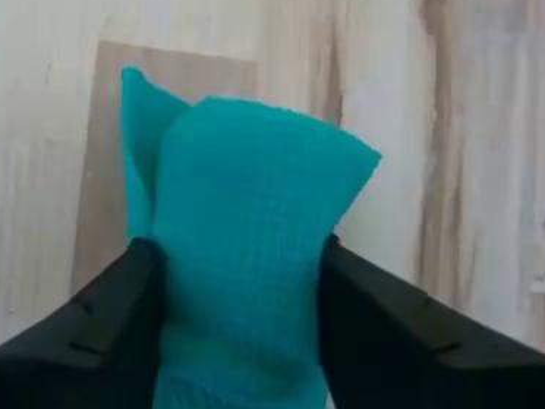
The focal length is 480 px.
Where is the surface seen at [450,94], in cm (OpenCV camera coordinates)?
(4.9, -3.1, 14.1)

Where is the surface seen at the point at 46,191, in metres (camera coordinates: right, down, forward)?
(-0.055, -0.003, 0.108)

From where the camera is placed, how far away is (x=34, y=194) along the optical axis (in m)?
0.11

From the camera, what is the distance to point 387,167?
0.444ft

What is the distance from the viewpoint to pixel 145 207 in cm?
10.2

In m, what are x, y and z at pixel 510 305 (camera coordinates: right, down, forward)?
(0.065, 0.028, 0.145)

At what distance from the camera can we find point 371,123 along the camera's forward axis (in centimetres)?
13.4

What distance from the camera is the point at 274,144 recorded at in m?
0.10

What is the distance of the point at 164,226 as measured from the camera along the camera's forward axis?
0.09 m

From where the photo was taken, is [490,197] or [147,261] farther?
[490,197]

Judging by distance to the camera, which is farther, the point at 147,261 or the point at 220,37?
the point at 220,37

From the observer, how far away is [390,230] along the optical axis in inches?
5.31

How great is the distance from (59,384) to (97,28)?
9.7 cm

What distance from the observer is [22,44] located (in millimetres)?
107

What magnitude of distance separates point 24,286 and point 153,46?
0.223 ft

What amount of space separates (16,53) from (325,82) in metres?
0.08

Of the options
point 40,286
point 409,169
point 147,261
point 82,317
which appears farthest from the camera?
point 409,169

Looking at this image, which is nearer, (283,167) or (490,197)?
(283,167)

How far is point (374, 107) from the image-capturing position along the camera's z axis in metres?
0.14

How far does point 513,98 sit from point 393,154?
41mm

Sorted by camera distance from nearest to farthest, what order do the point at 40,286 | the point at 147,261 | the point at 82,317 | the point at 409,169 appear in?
the point at 82,317
the point at 147,261
the point at 40,286
the point at 409,169

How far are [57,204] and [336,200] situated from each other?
65 mm

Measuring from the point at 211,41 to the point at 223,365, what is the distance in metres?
0.08
